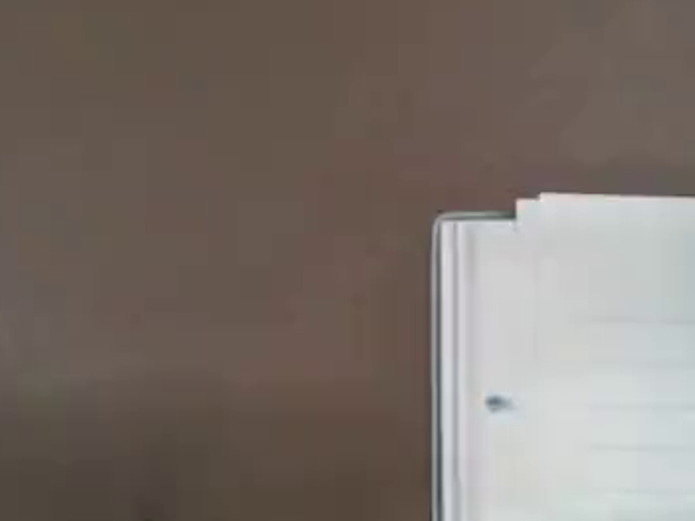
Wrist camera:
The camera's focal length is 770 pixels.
Input: How far away does the spot at pixel (472, 306) sit from the point where this was shot?
1: 524 millimeters
2: 219 millimeters
3: 142 millimeters
4: 339 millimeters
Output: 3
Input: what is distance of the spot at pixel (387, 506) to the camera
1: 145 millimeters
2: 84 millimeters
3: 49 millimeters
Output: 1
Input: How far from the camera would you say the spot at pixel (299, 78) is?
1: 282 millimeters
2: 152 millimeters
Output: 2
